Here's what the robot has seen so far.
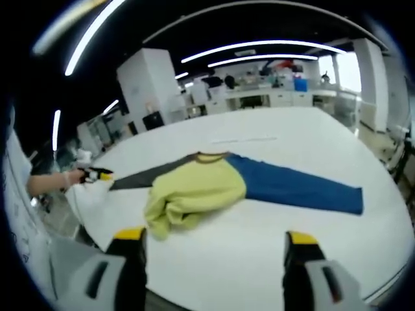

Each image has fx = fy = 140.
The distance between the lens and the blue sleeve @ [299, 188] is 0.27 m.
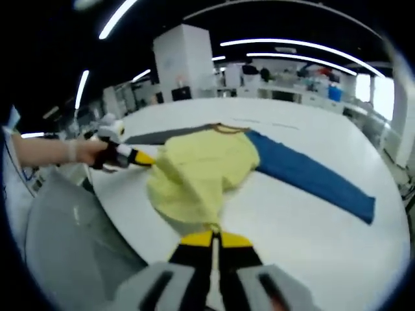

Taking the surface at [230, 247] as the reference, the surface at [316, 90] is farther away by 3.60 m.
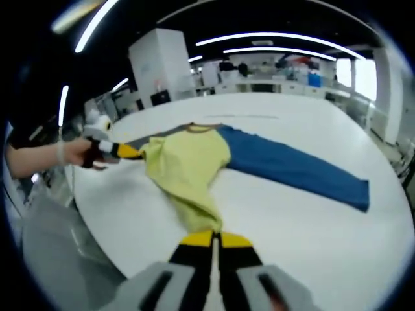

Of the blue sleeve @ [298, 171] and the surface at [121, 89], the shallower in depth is the blue sleeve @ [298, 171].
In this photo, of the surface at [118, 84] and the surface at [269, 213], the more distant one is the surface at [118, 84].
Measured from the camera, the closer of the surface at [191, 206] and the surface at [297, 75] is the surface at [191, 206].
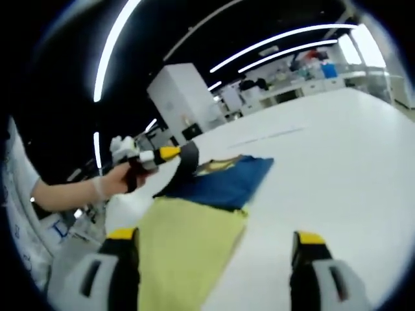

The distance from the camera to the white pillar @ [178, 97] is 2.65 m.
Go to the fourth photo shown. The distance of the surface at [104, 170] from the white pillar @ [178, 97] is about 4.34 m.
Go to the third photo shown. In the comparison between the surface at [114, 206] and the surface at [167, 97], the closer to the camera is the surface at [114, 206].
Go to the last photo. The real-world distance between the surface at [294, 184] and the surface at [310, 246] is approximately 0.14 m.
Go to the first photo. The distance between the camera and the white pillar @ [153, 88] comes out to 2.26 m.
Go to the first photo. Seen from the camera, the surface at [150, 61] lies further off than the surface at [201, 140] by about 1.33 m.
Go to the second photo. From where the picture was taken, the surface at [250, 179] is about 0.26 m away.
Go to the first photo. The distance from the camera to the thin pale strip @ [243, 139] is 0.56 m.
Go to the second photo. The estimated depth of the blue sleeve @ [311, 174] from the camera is 0.24 m.
